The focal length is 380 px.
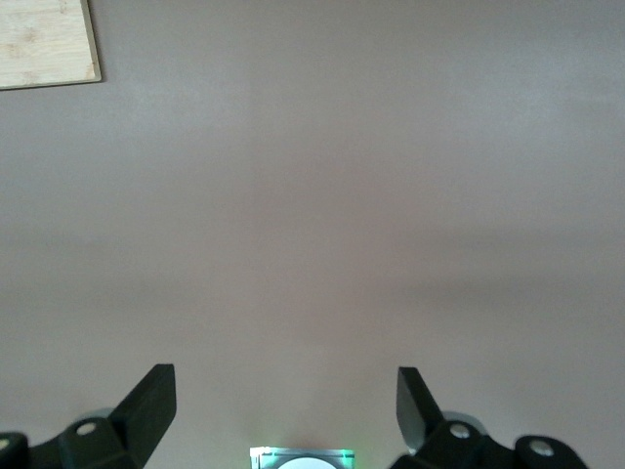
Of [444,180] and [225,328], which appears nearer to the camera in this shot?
[444,180]

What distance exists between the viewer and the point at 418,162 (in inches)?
22.82

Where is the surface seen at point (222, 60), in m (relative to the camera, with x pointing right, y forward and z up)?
(-0.136, 0.550, 0.257)

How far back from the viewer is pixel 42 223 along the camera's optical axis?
613 millimetres

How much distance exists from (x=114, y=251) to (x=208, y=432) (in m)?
0.376

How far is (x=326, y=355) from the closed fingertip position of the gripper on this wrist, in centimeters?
51.9

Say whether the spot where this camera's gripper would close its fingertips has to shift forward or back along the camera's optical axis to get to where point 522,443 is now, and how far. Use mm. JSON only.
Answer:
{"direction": "back", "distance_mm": 65}

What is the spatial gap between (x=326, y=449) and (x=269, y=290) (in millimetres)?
335

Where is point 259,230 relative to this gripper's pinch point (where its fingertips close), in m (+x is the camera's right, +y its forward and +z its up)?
(-0.079, 0.445, 0.069)

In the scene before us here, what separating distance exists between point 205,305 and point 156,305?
85 millimetres

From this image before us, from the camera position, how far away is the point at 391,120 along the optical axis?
0.566 meters

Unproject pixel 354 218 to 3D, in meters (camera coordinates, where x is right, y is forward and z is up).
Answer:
(0.064, 0.602, 0.028)

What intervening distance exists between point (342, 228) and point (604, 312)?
1.529ft

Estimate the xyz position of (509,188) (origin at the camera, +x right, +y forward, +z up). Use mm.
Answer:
(303, 586, 75)

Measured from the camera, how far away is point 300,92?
55.9 cm

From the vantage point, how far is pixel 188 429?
2.304 ft

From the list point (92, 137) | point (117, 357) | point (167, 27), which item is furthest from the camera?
point (117, 357)

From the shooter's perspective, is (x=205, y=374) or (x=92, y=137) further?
(x=205, y=374)

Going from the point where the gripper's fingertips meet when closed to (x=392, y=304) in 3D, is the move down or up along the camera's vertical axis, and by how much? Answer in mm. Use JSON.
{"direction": "down", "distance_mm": 55}

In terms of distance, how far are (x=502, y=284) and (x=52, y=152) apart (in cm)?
75.3

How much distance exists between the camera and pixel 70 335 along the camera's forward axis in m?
0.660

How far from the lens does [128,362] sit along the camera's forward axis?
0.671 m

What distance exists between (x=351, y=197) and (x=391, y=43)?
0.755 ft

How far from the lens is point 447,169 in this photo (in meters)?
0.581

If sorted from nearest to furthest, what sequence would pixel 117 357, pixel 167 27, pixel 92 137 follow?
pixel 167 27
pixel 92 137
pixel 117 357

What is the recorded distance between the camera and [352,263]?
24.39 inches
